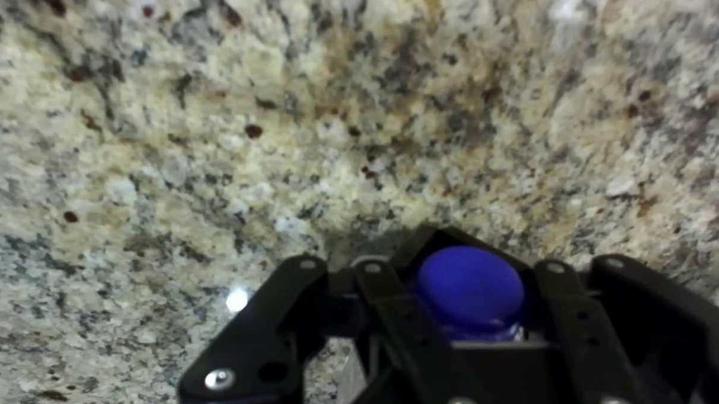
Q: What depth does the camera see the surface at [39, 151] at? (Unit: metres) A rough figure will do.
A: 0.14 m.
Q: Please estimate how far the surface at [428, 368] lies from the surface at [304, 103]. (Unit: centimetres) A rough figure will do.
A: 9 cm.
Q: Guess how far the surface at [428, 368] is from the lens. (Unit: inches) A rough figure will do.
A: 3 in.
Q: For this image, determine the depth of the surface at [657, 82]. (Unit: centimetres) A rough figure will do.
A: 14 cm.
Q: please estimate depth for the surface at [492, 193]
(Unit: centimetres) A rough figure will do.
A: 16 cm.
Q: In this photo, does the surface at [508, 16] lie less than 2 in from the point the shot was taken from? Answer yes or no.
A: No.
